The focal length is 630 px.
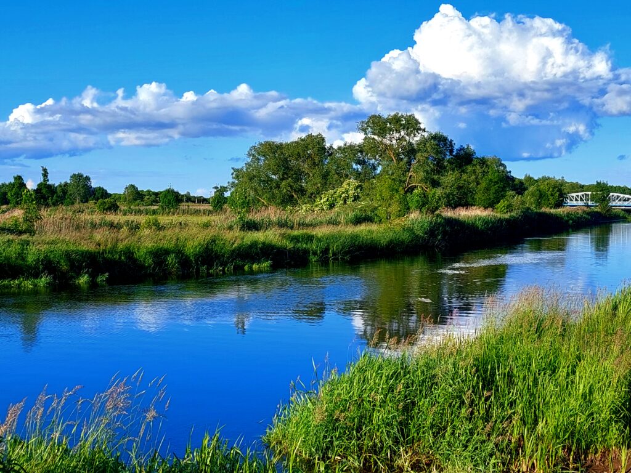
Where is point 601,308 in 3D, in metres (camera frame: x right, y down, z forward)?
(4.73, 1.19, 10.47)

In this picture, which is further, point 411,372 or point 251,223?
point 251,223

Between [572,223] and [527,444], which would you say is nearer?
[527,444]

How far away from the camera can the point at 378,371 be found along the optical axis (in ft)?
22.2

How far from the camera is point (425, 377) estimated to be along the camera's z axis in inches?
260

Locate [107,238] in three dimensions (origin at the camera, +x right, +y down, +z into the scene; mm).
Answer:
(-6774, 50, 20594)

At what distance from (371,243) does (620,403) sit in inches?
876

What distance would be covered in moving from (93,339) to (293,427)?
6497mm

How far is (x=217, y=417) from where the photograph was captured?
7.30 metres

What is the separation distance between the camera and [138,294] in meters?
16.7

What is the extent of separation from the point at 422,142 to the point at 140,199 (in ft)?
102

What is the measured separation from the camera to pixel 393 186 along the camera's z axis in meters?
33.2

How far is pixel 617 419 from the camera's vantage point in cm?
621

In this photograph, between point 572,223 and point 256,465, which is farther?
point 572,223

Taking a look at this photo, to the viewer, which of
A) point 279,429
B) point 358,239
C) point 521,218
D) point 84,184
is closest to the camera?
point 279,429

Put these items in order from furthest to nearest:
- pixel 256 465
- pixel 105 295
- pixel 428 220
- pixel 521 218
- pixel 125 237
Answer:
pixel 521 218, pixel 428 220, pixel 125 237, pixel 105 295, pixel 256 465

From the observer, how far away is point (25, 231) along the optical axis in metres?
20.7

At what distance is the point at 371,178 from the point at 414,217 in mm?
22719

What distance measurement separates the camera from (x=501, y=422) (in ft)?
20.4

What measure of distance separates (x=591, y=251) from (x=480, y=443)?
28091mm

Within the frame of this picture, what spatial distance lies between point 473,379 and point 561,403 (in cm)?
86

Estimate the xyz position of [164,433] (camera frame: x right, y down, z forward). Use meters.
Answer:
(-1.60, 2.10, 6.73)

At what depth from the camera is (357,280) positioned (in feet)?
65.7
